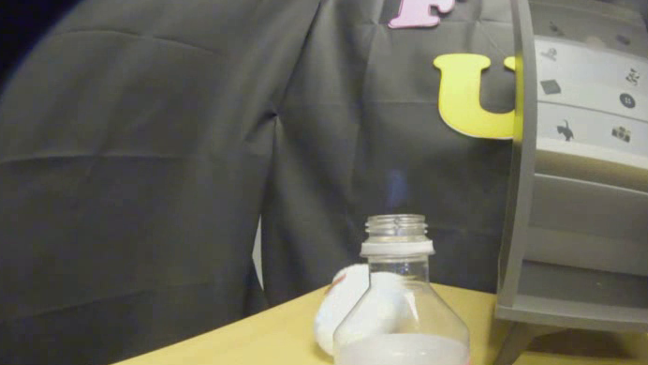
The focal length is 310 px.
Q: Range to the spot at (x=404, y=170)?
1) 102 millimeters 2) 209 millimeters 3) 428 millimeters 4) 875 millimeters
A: 4) 875 millimeters
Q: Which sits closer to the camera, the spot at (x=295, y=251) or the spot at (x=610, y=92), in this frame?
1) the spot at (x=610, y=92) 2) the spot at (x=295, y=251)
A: 1) the spot at (x=610, y=92)
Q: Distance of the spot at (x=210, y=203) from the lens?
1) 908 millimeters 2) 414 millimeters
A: 1) 908 millimeters
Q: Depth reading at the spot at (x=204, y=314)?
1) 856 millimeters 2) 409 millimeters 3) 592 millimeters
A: 1) 856 millimeters
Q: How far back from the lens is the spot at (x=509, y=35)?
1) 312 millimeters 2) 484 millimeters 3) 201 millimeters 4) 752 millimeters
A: 4) 752 millimeters
